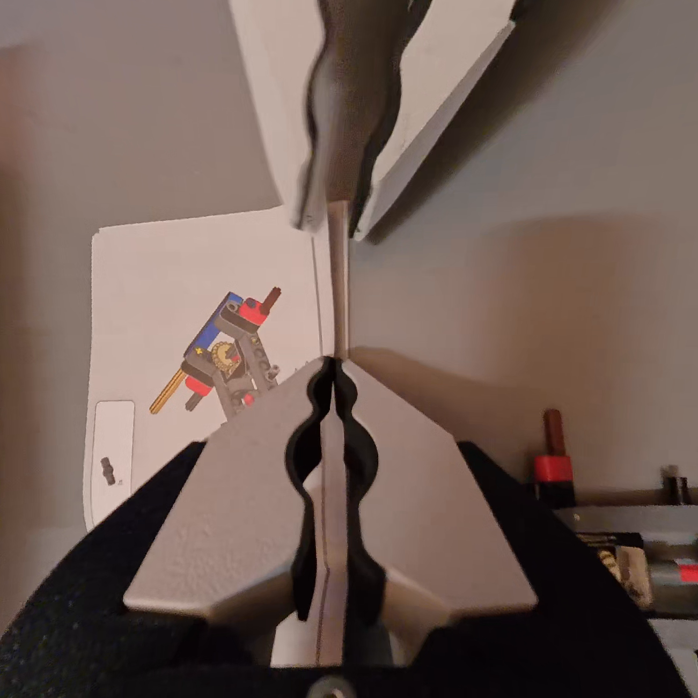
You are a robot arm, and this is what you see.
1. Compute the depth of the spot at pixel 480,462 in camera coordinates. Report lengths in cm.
9.0 cm
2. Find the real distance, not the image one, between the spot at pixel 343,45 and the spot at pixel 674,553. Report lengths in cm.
21.1 cm
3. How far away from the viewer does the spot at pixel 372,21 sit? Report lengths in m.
0.177 m
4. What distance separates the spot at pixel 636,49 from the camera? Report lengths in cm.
16.1 cm
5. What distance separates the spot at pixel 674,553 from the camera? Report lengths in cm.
13.4 cm
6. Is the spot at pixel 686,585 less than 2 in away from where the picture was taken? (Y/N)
N
